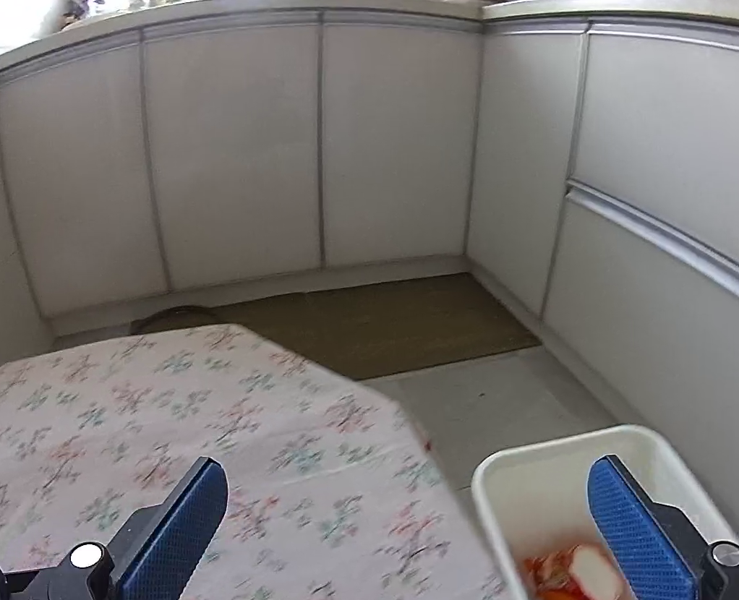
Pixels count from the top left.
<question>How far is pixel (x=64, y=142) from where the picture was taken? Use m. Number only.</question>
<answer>0.804</answer>
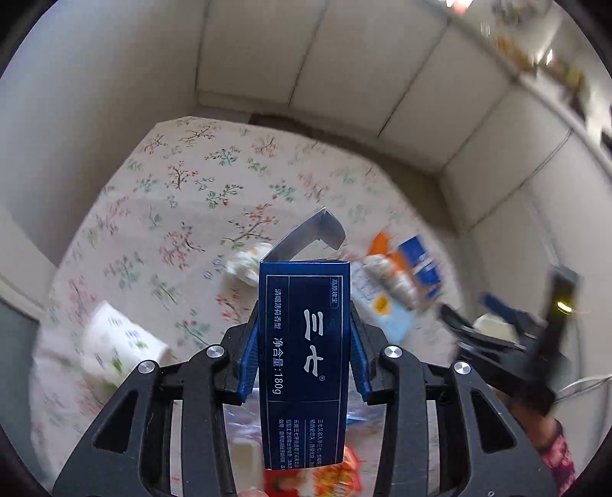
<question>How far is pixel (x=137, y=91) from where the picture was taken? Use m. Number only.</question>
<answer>0.371</answer>
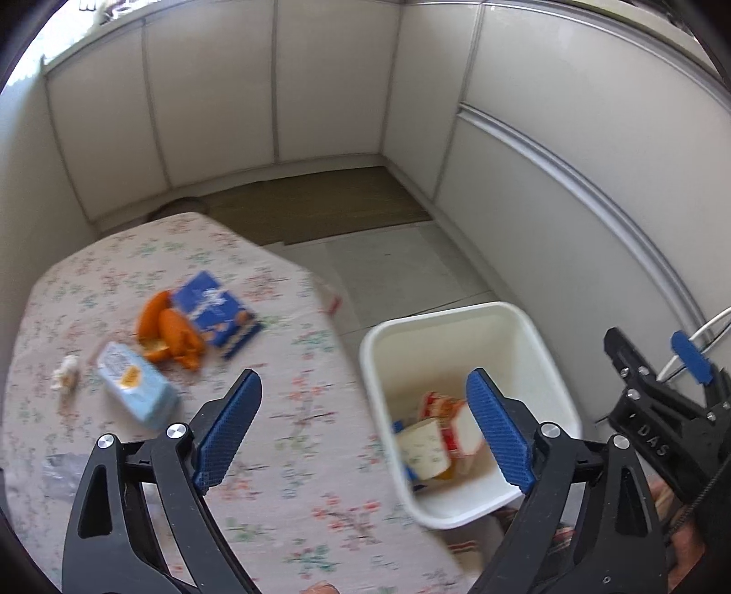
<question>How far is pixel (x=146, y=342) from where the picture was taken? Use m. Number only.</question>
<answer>0.243</answer>
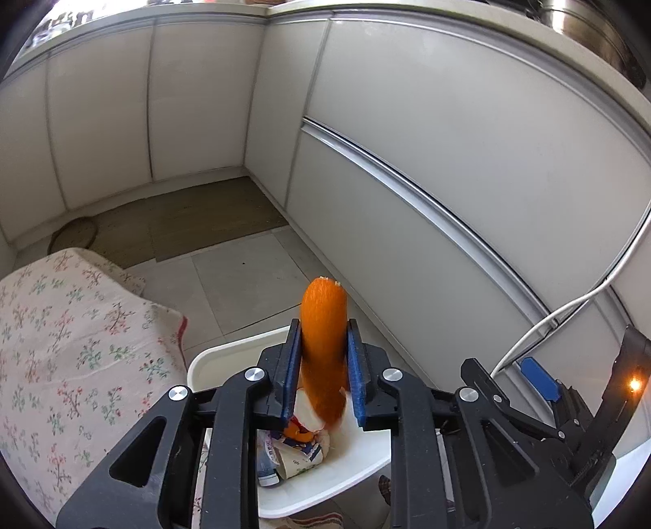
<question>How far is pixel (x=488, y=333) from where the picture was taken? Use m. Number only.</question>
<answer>0.366</answer>
